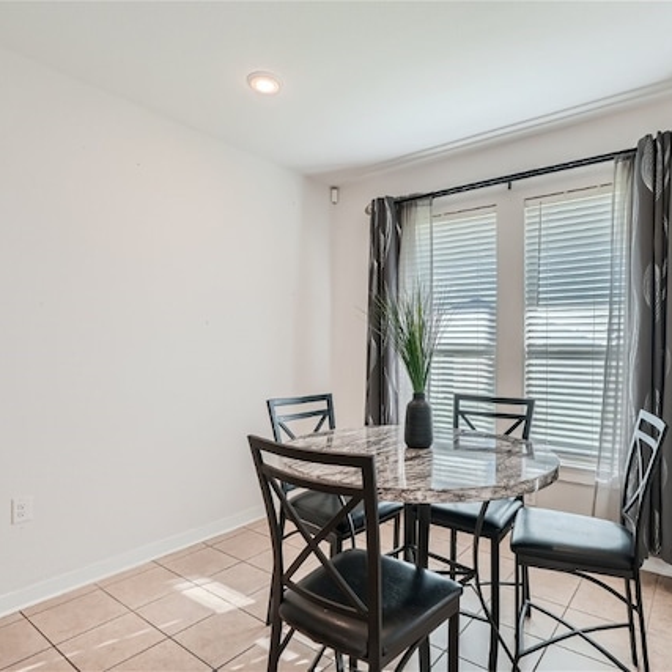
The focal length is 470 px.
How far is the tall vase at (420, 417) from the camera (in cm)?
202.1
